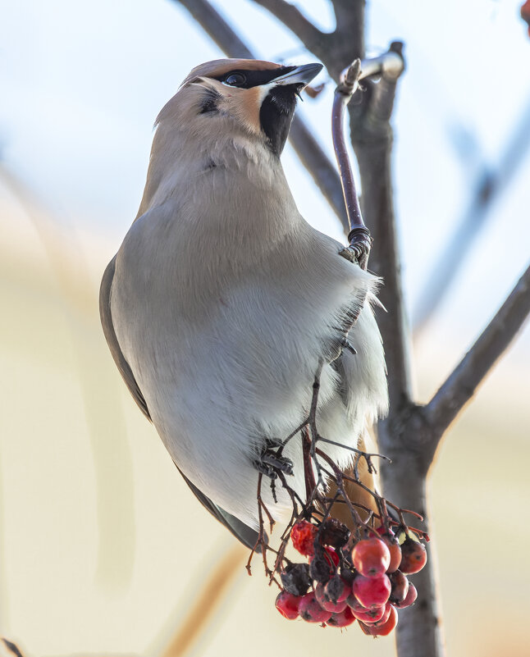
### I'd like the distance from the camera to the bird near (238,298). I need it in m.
0.332 m.

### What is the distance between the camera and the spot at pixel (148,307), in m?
0.339 m.

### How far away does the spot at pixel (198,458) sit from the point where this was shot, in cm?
36.0 cm.

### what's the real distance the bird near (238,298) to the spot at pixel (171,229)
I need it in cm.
2.9 cm.

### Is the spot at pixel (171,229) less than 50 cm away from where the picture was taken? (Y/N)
Y.

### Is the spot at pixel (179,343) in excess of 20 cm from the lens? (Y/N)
Y.

